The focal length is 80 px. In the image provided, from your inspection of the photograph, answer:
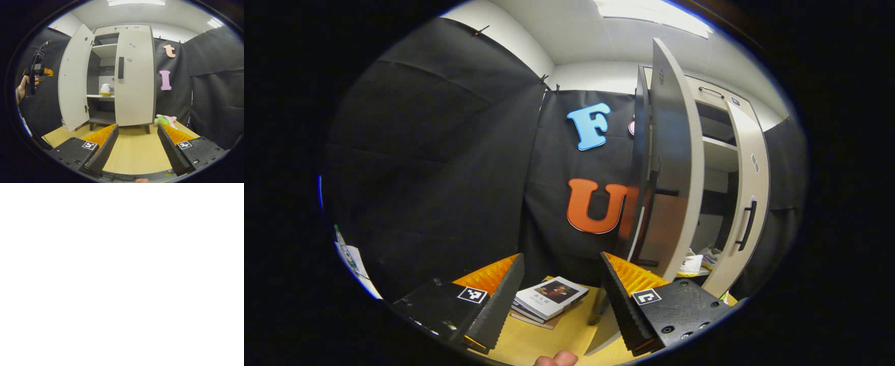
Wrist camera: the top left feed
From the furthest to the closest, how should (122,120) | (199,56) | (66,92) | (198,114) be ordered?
(198,114)
(199,56)
(122,120)
(66,92)

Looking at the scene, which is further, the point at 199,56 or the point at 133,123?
the point at 199,56

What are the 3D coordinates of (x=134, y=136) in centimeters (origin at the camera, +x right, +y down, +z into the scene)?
(8.1, 37.5, 51.5)

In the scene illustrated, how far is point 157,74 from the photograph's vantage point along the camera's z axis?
1.000 meters

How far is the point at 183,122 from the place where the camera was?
37.35 inches

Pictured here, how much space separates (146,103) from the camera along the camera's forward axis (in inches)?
19.93

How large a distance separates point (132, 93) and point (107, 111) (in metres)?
0.407

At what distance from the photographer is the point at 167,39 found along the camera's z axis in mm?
963

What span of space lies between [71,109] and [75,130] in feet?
0.933

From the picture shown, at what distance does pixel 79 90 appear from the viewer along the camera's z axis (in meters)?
0.491

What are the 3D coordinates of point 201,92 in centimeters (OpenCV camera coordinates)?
(105.1, -0.1, 70.0)

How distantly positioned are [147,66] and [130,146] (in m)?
0.593

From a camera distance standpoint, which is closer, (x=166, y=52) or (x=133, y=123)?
(x=133, y=123)

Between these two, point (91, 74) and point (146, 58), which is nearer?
point (146, 58)

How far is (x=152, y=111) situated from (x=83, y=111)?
1.589 feet

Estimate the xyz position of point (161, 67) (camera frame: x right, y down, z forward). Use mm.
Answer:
(531, -387, 992)

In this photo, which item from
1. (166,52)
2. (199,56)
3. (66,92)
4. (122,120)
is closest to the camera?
(66,92)

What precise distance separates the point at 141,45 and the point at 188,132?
88.6cm

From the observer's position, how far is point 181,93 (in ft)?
3.082

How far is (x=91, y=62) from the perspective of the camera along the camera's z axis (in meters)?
0.640

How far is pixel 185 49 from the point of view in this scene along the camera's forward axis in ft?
2.833

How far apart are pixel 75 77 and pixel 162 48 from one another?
1.239m

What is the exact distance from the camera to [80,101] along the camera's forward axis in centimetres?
50.0
